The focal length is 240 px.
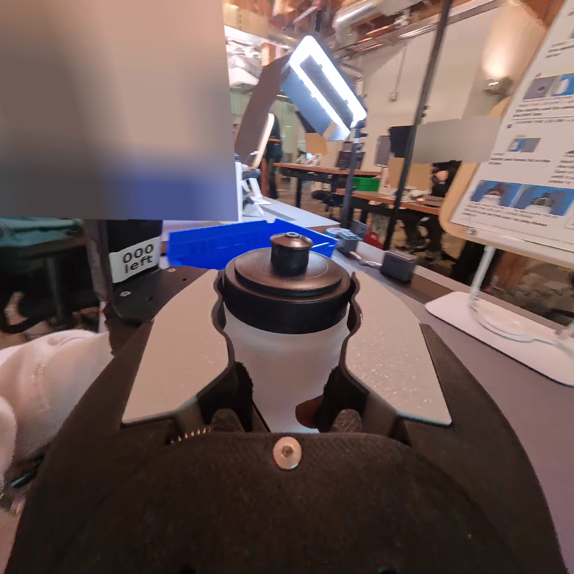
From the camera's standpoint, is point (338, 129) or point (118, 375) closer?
point (118, 375)

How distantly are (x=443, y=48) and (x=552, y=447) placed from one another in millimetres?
5727

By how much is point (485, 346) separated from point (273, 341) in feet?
1.16

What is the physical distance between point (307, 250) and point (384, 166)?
10.777 feet

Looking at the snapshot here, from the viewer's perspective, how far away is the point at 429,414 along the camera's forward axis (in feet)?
0.20

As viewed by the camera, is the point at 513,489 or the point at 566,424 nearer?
the point at 513,489

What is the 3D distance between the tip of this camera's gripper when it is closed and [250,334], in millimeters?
227

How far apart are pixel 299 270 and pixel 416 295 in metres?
0.51

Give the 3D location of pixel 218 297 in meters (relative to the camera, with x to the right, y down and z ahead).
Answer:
(-0.029, 0.005, 0.102)

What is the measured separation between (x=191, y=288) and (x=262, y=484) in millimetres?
81

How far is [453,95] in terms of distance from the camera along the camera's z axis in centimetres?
382.0

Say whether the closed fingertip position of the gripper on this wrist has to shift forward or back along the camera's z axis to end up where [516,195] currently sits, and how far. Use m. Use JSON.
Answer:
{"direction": "forward", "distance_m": 0.239}

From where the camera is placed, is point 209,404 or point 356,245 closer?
point 209,404

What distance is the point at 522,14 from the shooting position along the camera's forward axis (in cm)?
346.7

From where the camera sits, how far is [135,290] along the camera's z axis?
0.575ft

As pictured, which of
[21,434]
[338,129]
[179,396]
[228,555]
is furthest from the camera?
[338,129]

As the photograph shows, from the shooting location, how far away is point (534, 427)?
28.0cm

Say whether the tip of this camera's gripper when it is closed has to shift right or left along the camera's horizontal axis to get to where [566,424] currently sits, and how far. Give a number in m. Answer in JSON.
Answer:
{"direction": "right", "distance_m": 0.333}

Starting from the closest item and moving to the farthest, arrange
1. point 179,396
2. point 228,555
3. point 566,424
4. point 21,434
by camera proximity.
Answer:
point 228,555, point 179,396, point 21,434, point 566,424

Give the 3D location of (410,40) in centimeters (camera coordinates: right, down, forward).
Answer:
(214.9, -430.1, 419.7)

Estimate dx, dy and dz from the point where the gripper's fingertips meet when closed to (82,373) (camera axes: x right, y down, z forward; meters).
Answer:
(-0.174, 0.083, 0.062)

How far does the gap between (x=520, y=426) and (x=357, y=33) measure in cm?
583.1

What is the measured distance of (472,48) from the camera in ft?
11.61

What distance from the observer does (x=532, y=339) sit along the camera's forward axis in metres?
0.42

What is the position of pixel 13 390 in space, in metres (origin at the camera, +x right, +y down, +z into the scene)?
(-0.220, 0.083, 0.193)

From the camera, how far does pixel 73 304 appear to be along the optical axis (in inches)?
36.36

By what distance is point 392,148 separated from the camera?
181.8 cm
